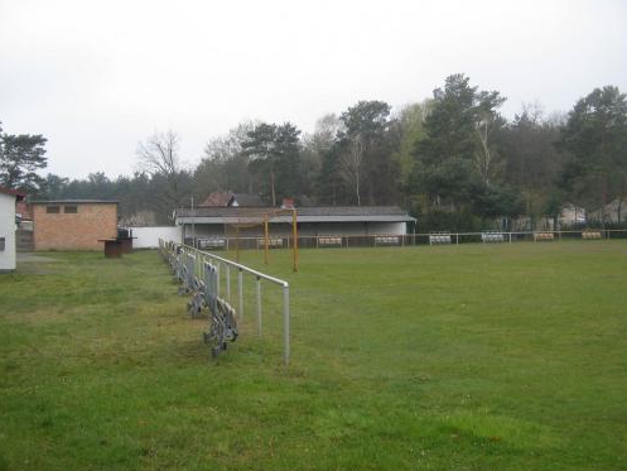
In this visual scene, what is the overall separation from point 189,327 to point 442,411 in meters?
5.91

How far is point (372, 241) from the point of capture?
55624mm

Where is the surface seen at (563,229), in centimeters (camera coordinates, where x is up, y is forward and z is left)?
(59, 6147, -2309)

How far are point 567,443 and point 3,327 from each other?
29.4 ft

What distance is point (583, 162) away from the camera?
191ft

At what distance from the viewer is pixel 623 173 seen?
189 feet

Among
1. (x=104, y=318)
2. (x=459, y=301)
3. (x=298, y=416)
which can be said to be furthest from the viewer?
(x=459, y=301)

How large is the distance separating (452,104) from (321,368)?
58.2m

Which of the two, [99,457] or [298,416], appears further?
[298,416]

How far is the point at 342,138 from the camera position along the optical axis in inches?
2817

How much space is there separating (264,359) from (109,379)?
6.29 ft

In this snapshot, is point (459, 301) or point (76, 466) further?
point (459, 301)

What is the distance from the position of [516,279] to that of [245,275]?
370 inches

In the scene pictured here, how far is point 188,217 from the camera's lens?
5339cm

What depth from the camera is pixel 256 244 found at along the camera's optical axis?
166 feet

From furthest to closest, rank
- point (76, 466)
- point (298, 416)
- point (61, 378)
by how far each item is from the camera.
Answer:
point (61, 378) > point (298, 416) > point (76, 466)

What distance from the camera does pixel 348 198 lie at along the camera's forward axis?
246 feet

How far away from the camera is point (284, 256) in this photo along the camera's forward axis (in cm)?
3769

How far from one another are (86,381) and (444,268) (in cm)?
1914

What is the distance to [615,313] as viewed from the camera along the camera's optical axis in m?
11.8

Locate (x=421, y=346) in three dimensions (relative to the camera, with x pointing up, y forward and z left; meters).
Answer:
(-1.52, 9.19, -1.49)

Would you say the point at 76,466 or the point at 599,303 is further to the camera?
the point at 599,303

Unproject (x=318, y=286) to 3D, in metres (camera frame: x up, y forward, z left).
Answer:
(-1.41, 18.74, -0.14)
